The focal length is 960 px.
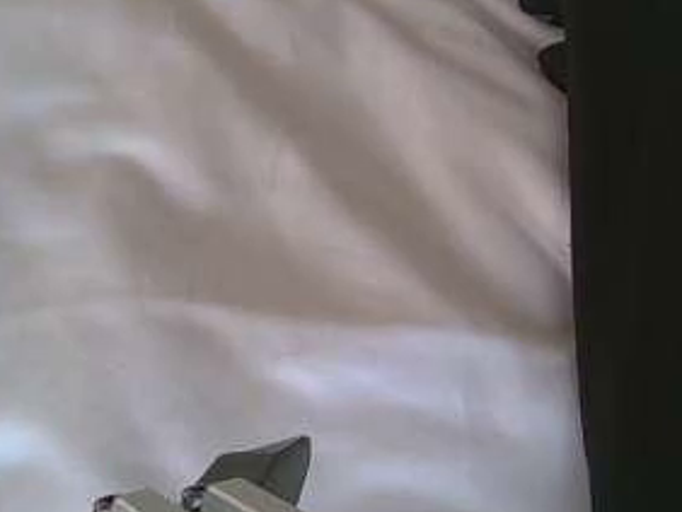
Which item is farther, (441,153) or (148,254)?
(441,153)

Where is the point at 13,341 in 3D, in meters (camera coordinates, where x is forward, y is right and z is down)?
(0.272, -0.087, 0.023)

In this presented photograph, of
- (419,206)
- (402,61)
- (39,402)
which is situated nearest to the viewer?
(39,402)

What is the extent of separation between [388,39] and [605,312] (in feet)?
0.548

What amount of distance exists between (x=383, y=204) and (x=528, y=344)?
0.235ft

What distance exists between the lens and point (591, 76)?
0.364 metres

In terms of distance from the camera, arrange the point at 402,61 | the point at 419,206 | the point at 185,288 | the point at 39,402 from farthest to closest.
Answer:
1. the point at 402,61
2. the point at 419,206
3. the point at 185,288
4. the point at 39,402

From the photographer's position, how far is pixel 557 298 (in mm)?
304

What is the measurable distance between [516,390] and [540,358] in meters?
0.015

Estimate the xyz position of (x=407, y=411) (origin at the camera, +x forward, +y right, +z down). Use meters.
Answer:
(0.266, 0.019, 0.043)

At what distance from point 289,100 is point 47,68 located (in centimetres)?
8.6

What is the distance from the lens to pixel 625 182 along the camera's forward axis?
329 mm

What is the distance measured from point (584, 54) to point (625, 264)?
0.359 ft

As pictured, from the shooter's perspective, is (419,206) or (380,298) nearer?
(380,298)

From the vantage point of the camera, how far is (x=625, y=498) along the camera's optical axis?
0.240 m

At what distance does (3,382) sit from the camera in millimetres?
262

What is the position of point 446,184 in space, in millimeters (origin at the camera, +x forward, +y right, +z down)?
(335, 38, -25)

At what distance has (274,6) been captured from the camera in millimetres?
408

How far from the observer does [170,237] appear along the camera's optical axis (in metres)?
0.302

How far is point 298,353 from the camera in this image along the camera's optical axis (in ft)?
0.904

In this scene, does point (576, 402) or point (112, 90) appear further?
point (112, 90)

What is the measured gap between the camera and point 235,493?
0.157 meters

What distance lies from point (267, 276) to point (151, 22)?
142 millimetres
